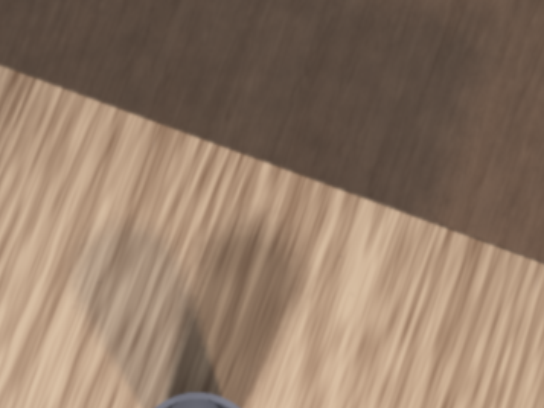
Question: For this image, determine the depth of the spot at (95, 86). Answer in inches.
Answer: 47.6 in

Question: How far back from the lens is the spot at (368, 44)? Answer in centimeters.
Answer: 129.8 cm

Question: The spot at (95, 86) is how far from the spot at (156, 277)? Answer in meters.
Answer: 0.886 m

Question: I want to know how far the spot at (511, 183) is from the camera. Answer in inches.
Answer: 50.4 in

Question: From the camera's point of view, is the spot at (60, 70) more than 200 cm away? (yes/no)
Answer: No

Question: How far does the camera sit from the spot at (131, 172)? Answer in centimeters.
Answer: 42.1 cm

